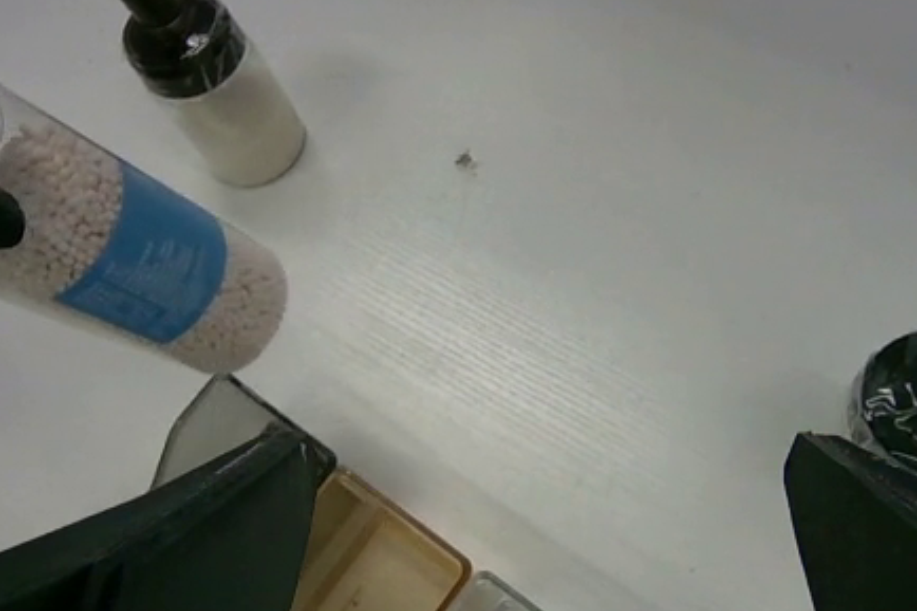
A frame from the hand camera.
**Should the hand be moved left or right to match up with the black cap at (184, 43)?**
left

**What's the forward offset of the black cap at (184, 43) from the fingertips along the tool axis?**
about 30.3 centimeters

